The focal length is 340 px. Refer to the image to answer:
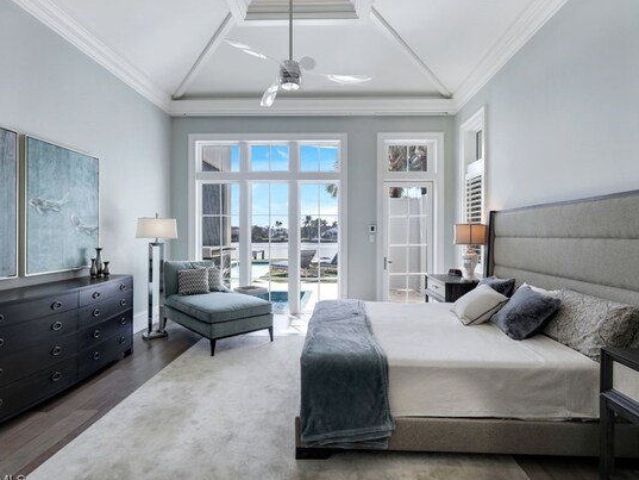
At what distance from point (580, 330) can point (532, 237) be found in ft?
3.84

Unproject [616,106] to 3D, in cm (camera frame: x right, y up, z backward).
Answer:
(193, 86, -221)

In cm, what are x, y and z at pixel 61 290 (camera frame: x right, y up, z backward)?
(-203, -39, -274)

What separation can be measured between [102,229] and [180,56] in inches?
92.7

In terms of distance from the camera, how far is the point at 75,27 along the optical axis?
3340 millimetres

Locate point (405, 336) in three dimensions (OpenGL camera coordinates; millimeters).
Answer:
(582, -653, -2323)

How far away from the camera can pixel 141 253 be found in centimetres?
464

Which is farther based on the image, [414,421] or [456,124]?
[456,124]

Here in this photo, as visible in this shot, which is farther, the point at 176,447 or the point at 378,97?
the point at 378,97

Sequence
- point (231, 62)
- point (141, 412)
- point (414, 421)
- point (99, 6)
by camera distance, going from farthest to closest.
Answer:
point (231, 62) > point (99, 6) > point (141, 412) > point (414, 421)

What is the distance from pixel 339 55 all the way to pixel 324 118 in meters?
0.99

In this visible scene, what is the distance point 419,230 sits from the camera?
530 centimetres

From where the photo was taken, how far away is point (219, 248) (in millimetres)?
5459

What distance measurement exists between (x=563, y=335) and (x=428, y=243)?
3.18 meters

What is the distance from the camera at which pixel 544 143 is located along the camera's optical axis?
2.97 m

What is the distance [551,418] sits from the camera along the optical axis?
1858mm

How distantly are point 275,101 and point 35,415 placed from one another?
4.48 meters

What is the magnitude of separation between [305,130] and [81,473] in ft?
15.1

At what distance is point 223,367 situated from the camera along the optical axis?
3330 mm

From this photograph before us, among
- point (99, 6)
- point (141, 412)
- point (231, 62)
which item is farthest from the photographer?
point (231, 62)

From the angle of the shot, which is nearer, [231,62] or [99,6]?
[99,6]

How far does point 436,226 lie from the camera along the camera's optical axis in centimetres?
523

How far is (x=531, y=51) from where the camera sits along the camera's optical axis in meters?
3.17
